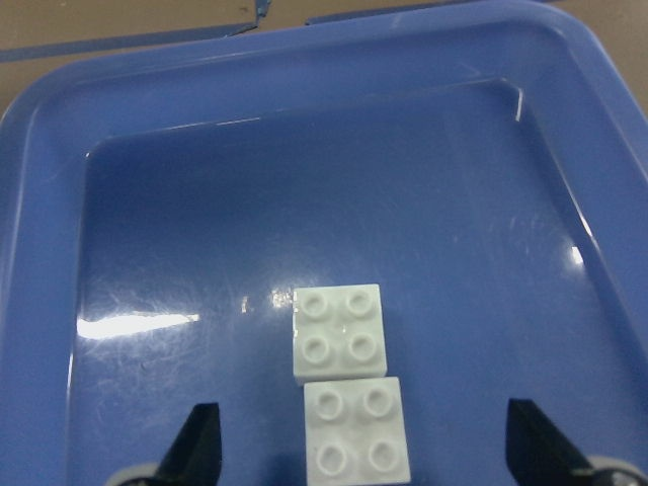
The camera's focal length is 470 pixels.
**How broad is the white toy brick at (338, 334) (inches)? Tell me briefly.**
1.2in wide.

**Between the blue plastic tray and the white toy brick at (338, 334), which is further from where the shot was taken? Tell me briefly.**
The blue plastic tray is deeper.

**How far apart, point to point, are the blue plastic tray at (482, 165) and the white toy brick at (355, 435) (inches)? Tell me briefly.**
That's roughly 5.3in.

